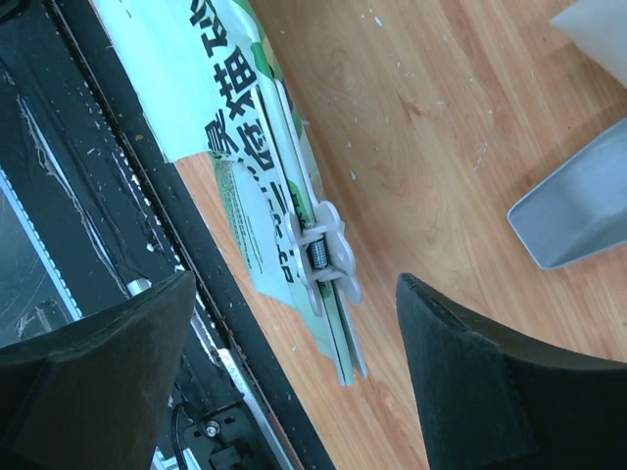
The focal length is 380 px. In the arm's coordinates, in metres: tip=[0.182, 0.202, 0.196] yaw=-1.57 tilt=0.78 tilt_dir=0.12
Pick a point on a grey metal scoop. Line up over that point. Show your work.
Grey metal scoop: at (571, 217)
Going straight down, the gripper lands at: (299, 275)
Error right in the picture ≈ 0.190 m
Error up in the picture ≈ 0.018 m
Picture right, in the arm's axes = (cos(yaw), sin(yaw)) = (cos(-1.57), sin(-1.57)) = (0.001, -1.000)
Picture up, in the arm's axes = (-sin(yaw), cos(yaw)) = (1.000, 0.001)
Move = error right · picture right + error up · picture up = 0.190 · (0.001, -1.000) + 0.018 · (1.000, 0.001) = (0.018, -0.190) m
Target = tip + move = (0.182, 0.202) + (0.018, -0.190) = (0.200, 0.012) m
Distance to move = √(0.018² + (-0.190)²) = 0.191 m
Lined up before the move (within 0.02 m)? 0.191 ≥ 0.02, so no
